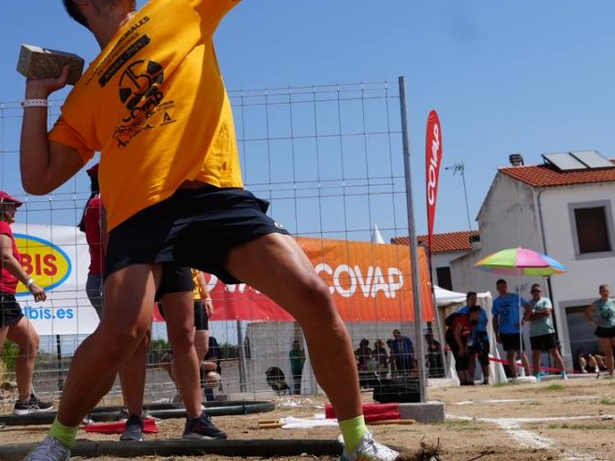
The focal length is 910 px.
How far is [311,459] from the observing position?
389 cm

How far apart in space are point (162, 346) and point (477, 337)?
8573 mm

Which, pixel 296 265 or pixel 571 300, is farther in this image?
pixel 571 300

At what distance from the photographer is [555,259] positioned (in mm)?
33747

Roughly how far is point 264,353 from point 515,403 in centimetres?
305

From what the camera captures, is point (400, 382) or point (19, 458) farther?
point (400, 382)

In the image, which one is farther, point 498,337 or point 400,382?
point 498,337

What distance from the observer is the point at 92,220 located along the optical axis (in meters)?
6.51

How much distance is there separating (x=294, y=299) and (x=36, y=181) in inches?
41.7

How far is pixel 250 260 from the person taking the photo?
318 centimetres

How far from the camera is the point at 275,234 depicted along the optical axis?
3218mm

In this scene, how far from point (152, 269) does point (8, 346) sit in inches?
553

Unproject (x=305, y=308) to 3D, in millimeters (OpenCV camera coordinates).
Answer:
(-7, 267, 3114)

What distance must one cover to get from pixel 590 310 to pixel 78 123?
57.2 ft

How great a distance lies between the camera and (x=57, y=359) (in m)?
9.79

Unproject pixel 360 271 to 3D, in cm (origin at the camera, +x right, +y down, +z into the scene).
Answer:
(55, 43, 944)

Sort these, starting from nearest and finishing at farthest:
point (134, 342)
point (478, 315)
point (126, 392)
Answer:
point (134, 342)
point (126, 392)
point (478, 315)

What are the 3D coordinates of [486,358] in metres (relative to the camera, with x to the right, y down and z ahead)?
(3.51, 2.52, 17.86)

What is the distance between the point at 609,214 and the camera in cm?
3403

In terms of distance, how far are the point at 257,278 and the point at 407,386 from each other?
4.03 metres

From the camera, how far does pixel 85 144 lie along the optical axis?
3.35 metres

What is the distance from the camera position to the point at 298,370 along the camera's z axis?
11.9 m

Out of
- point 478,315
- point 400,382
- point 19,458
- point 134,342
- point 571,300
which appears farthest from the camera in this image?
point 571,300
